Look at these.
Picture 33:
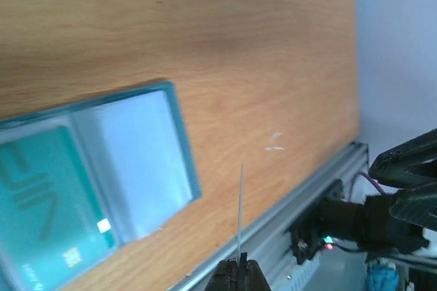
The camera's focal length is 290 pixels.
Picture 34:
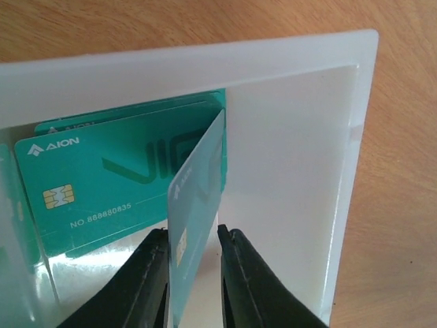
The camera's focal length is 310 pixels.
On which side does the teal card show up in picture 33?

left

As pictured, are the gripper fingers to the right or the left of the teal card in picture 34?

right

